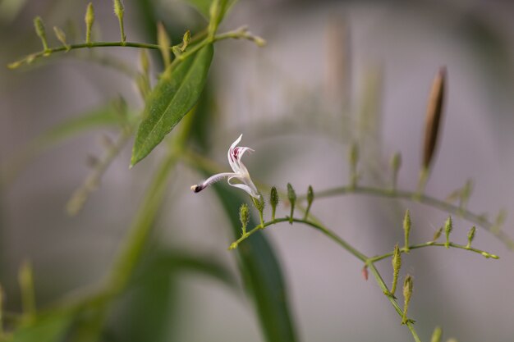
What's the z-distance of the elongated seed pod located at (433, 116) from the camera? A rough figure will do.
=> Roughly 21 cm
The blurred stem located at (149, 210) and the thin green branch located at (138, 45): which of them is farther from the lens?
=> The blurred stem
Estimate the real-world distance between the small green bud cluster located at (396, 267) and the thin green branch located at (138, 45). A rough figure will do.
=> Roughly 5 cm
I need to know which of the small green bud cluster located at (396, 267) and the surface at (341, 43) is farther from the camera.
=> The surface at (341, 43)
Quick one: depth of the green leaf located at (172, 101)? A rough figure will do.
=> Roughly 17 cm
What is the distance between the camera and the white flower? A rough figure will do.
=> Roughly 17 cm
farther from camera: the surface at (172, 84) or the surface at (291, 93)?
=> The surface at (291, 93)
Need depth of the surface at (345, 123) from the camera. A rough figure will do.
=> Roughly 31 cm
